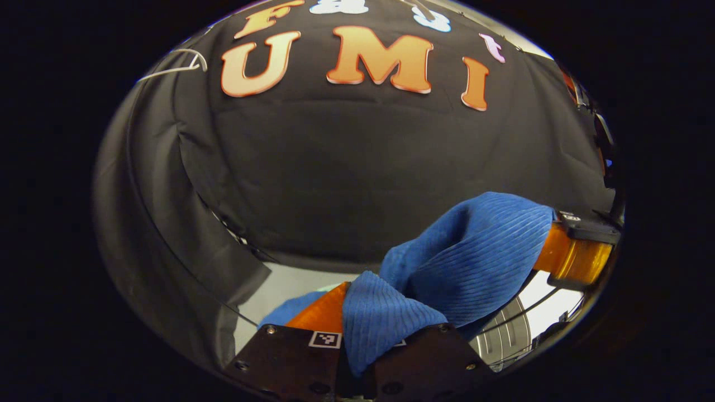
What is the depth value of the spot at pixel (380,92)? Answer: 501 millimeters.
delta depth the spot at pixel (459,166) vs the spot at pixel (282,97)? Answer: 207 millimeters.
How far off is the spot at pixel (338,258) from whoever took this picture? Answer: 968 millimeters.
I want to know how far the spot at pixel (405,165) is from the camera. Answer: 680 millimeters.
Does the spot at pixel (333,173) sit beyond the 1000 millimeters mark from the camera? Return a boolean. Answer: False
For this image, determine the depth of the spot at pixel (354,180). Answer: 703 millimeters.
